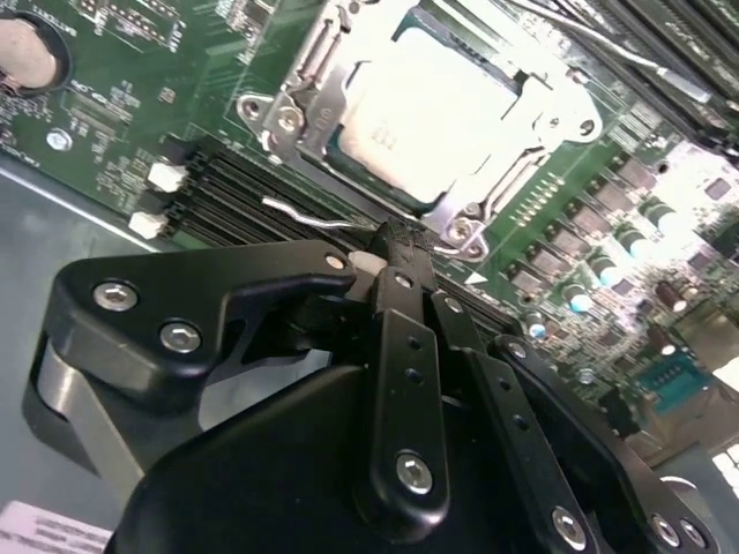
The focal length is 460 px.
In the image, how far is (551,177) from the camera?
158mm

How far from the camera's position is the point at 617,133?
14.9cm

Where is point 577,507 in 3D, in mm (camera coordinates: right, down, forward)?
(32, 36, 70)

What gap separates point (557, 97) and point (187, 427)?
0.136 metres

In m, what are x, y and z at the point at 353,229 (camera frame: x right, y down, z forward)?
(-0.005, -0.017, 0.169)

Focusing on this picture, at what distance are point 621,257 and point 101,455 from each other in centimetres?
17.5

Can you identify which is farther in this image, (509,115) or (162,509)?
(509,115)

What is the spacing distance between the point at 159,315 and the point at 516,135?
0.393ft

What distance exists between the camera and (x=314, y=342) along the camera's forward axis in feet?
0.358

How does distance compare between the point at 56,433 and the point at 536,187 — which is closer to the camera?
the point at 56,433

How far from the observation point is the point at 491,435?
0.080 m

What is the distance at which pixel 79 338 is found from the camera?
66mm

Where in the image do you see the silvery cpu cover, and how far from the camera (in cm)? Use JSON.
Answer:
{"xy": [303, 126], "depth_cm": 14.6}

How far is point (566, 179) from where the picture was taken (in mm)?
158

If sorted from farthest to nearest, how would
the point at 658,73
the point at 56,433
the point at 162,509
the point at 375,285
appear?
1. the point at 658,73
2. the point at 375,285
3. the point at 56,433
4. the point at 162,509

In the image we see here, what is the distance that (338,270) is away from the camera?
0.109m

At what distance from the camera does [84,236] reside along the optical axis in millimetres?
161

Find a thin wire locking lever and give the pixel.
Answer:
(305,219)

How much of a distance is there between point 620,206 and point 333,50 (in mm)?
111
